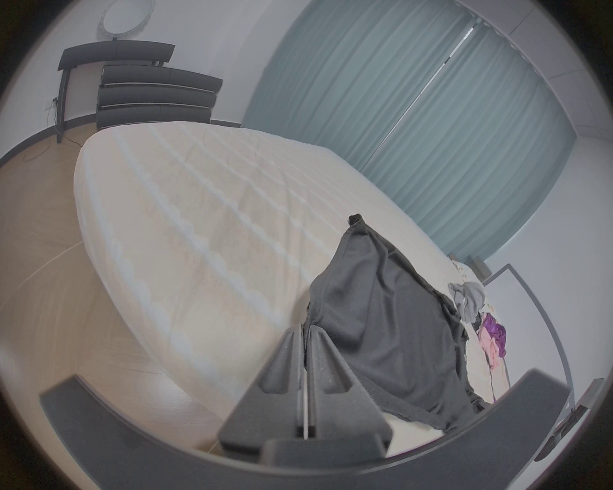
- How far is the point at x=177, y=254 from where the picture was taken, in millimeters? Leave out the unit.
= 139
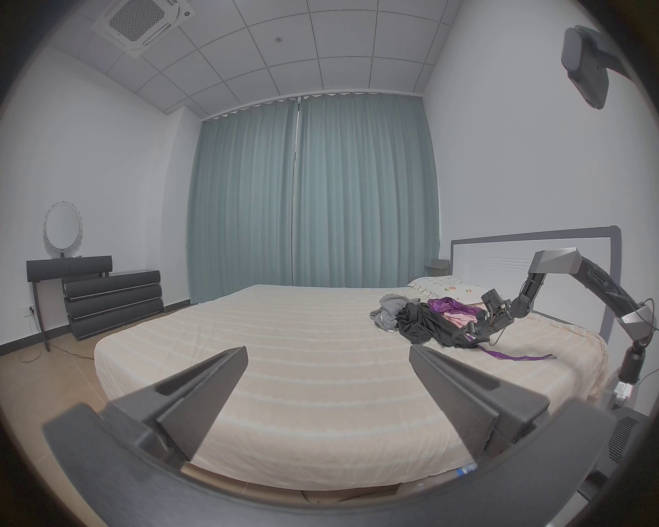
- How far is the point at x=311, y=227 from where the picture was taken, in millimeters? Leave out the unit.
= 1958
